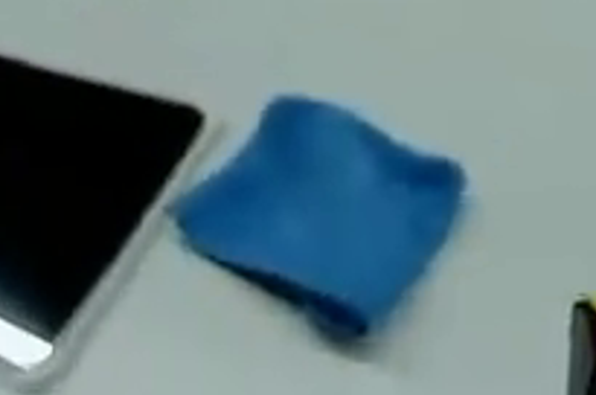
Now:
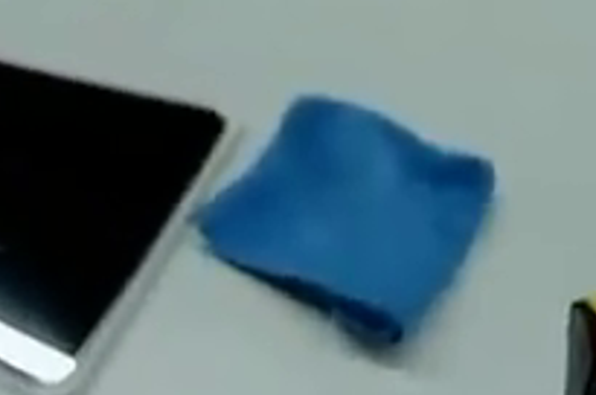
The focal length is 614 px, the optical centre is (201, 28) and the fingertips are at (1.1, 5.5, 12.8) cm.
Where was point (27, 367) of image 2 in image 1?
[5, 352]
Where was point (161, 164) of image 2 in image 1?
[140, 157]
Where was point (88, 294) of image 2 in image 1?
[67, 282]
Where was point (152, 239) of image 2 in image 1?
[130, 230]
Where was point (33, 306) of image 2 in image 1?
[13, 293]
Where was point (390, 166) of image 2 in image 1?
[367, 166]
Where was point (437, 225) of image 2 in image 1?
[412, 224]
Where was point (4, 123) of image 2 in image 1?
out of view
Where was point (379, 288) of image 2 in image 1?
[351, 284]
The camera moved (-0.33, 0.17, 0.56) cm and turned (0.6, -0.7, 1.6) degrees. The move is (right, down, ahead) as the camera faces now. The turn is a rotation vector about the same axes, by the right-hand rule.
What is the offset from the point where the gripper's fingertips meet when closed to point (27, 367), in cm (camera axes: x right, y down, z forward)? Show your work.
In image 1: (5, 352)
Lens distortion: too large to triangulate
Estimated depth ≈ 20.1 cm
Right of the camera ≈ -6.6 cm
Down from the camera ≈ 12.9 cm
From the fingertips = (right, down, depth) − fingertips = (-6.6, 12.9, 20.1) − (1.1, 5.5, 12.8) = (-7.7, 7.4, 7.3) cm
Is that point where the fingertips would close? no
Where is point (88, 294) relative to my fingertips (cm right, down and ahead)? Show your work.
In image 1: (67, 282)
Lens distortion: too large to triangulate
Estimated depth ≈ 22.6 cm
Right of the camera ≈ -4.5 cm
Down from the camera ≈ 10.7 cm
From the fingertips = (right, down, depth) − fingertips = (-4.5, 10.7, 22.6) − (1.1, 5.5, 12.8) = (-5.6, 5.2, 9.8) cm
Is that point where the fingertips would close? no
